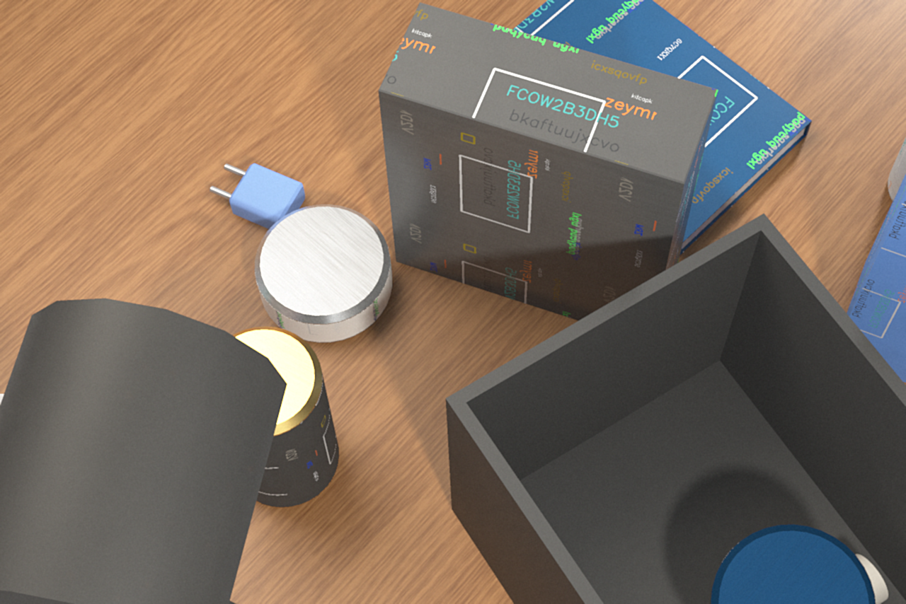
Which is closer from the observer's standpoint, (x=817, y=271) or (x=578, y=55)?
(x=578, y=55)

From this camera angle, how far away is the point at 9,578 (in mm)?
437

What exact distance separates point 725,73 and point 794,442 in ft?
0.88

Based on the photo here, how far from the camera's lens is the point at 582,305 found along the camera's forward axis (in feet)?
3.26

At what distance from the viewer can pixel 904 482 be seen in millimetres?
848

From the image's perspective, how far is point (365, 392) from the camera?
3.266 feet

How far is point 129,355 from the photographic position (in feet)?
1.53

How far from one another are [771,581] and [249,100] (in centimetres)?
49.0

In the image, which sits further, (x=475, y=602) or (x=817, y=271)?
(x=817, y=271)

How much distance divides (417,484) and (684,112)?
282 millimetres

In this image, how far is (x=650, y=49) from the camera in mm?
1085

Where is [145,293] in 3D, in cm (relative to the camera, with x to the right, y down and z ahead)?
(-19.8, -0.5, 102.9)

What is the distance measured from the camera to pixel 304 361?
0.87 meters

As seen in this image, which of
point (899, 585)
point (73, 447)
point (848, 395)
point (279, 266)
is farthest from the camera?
point (279, 266)

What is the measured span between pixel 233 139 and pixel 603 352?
344 millimetres

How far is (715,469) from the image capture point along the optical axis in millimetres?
965

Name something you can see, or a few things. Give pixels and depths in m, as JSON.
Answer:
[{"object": "can", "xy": [323, 273], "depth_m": 0.994}, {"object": "box", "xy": [536, 163], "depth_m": 0.865}]

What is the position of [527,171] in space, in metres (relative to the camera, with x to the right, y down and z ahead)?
(0.041, -0.072, 0.877)
